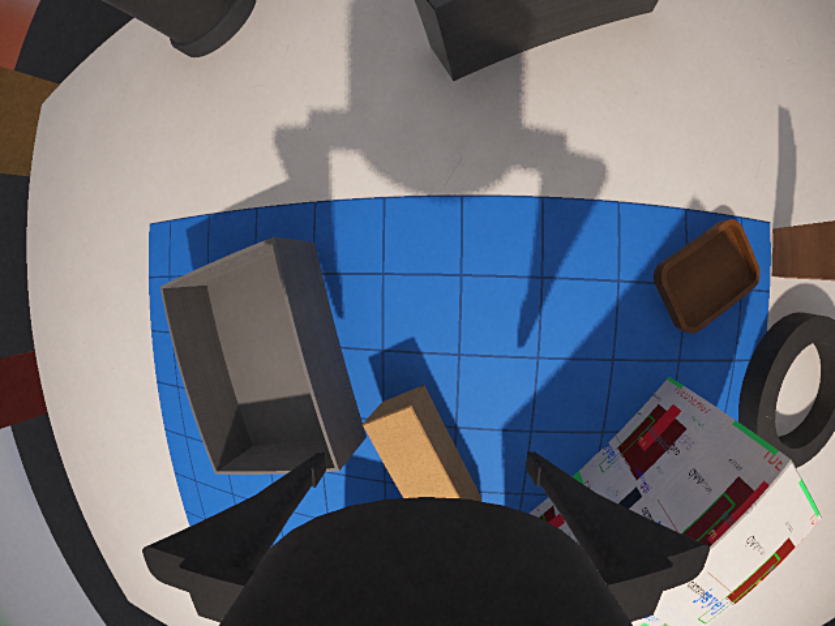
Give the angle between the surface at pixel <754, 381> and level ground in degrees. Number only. 90
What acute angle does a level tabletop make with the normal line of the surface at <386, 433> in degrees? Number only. 90
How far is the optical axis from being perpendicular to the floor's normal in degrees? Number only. 77
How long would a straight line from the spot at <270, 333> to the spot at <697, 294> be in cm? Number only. 27.4
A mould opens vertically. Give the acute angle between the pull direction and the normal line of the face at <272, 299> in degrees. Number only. 0
